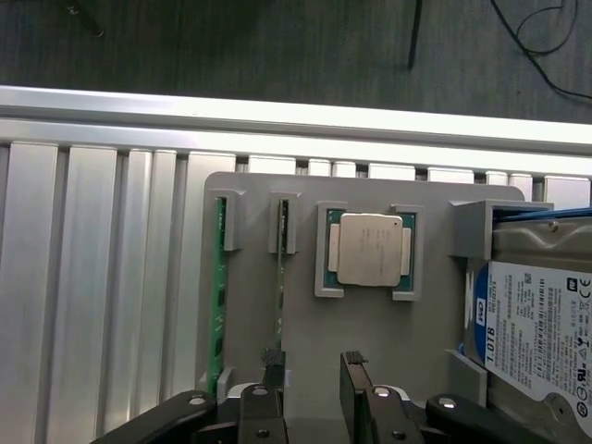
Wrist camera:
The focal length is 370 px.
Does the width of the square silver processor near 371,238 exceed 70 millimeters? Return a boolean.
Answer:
false
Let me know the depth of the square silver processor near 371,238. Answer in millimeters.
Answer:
about 220 millimeters
